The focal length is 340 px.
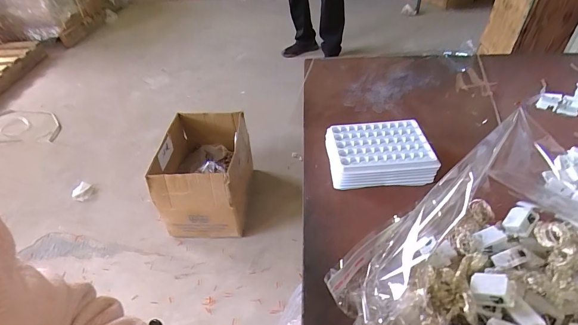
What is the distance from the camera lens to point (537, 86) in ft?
1.96

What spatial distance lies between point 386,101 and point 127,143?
1.58 meters

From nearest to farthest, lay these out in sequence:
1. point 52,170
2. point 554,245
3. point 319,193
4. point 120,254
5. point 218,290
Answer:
point 554,245 → point 319,193 → point 218,290 → point 120,254 → point 52,170

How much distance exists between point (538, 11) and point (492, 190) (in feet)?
3.48

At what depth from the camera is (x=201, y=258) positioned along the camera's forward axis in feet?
3.93

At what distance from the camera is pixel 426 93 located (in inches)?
23.76

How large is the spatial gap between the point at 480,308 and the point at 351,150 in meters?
0.24

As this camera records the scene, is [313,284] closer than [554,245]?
No

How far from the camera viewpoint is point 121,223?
1321 millimetres

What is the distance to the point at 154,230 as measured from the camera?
129.3 centimetres

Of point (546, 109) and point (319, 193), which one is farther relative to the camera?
point (546, 109)

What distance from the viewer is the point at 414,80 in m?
0.62

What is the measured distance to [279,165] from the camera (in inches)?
64.74

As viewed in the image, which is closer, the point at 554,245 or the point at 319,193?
the point at 554,245

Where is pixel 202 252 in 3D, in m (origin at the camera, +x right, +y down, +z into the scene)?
(-0.311, 0.324, 1.211)

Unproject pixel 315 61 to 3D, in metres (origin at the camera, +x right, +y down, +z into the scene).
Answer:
(0.056, -0.214, 0.710)

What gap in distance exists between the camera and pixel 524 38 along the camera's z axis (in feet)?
3.76

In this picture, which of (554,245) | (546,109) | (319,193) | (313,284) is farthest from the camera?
(546,109)

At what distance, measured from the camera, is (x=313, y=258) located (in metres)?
0.37

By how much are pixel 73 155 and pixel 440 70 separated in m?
1.69

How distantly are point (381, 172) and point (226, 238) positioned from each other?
920 mm

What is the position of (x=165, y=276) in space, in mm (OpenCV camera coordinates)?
(-429, 396, 1164)

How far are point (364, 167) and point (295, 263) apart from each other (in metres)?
0.82
